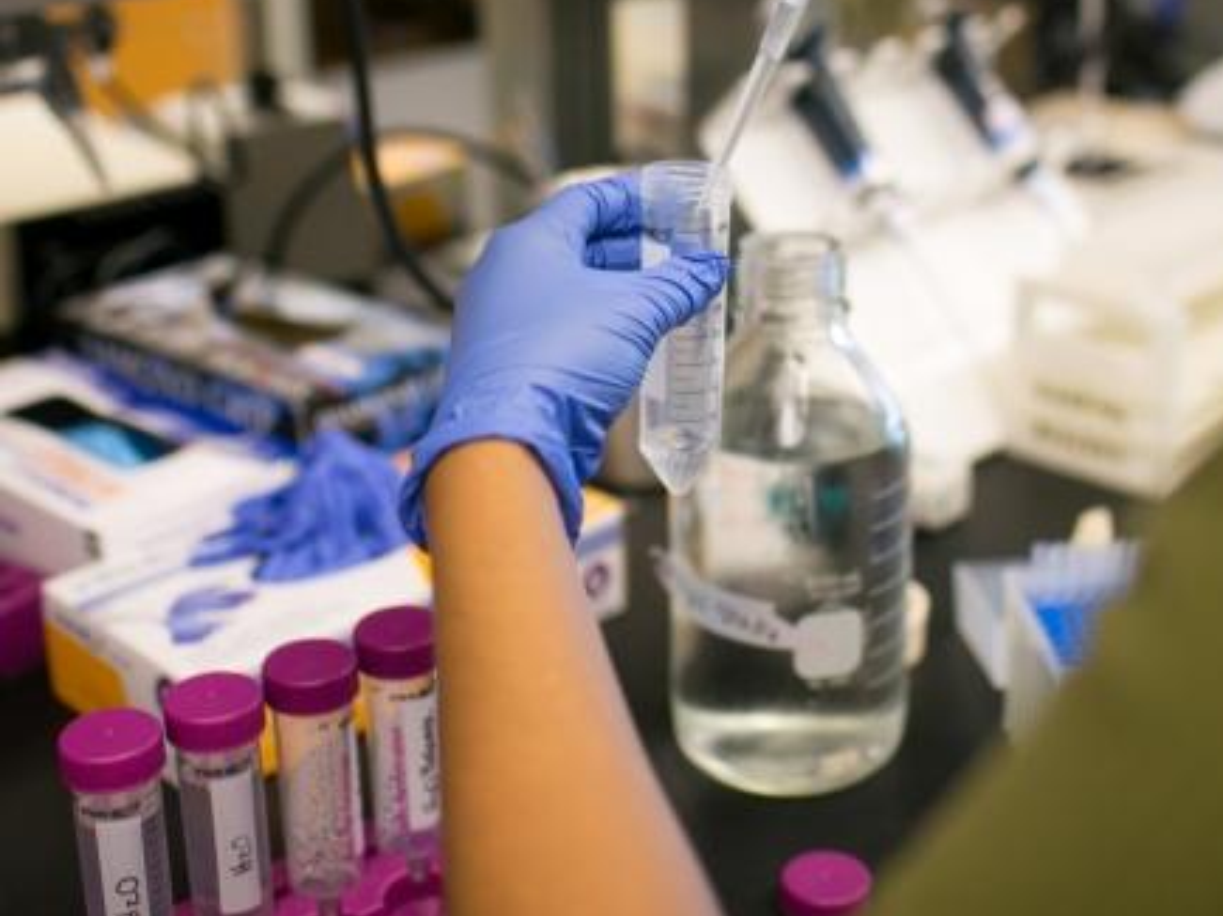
Out of the blue nitrile glove @ (x=559, y=336) and the glass reagent bottle, which is closer in?
Answer:
blue nitrile glove
How long is the cardboard box with blue print @ (x=246, y=613) in reality in centimetres? Just the number.
Answer:
23.2
How long is the glass reagent bottle in reality in centimetres? Just the number.
Answer:
22.1
The purple cap @ (x=111, y=751) width in centimetres? Just the number.
Answer:
3.5
Order the cardboard box with blue print @ (x=246, y=613) and the purple cap @ (x=111, y=751) by distance to the camera: which is closest?
Answer:
purple cap
Estimate the glass reagent bottle's real width, not how big it looks in the image. Answer in centimetres. Just the number.
Answer:
9.4
